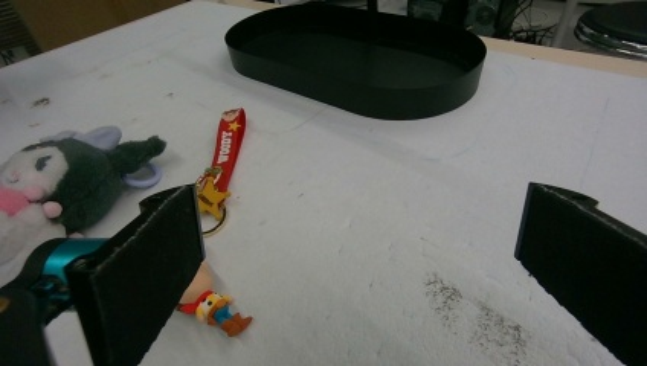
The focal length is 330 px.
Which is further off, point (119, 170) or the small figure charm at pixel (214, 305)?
point (119, 170)
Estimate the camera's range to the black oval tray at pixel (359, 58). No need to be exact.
37 cm
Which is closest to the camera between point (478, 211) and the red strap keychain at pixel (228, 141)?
point (478, 211)
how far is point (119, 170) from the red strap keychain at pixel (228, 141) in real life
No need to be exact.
8 cm
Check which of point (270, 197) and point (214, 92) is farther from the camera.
point (214, 92)
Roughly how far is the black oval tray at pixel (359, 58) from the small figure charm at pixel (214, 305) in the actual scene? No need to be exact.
30 cm
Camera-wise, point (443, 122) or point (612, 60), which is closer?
point (443, 122)
